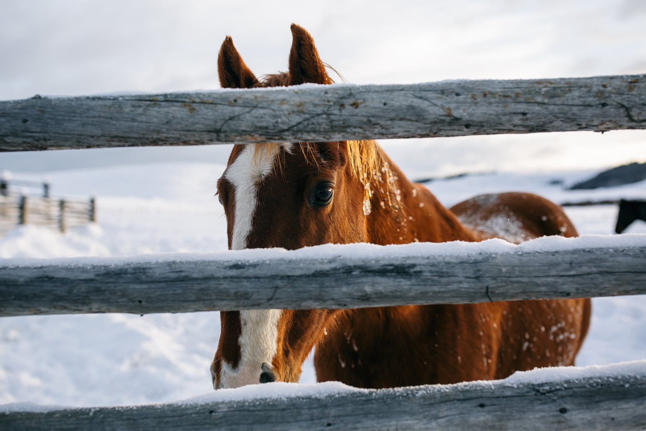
How much distance separates the camera from the brown horse near (384, 218)? 1091 millimeters
So how far away from us is pixel (508, 290) in this picture? 663 millimeters
Could you estimate how far pixel (524, 272) is from the camera? 664 millimeters
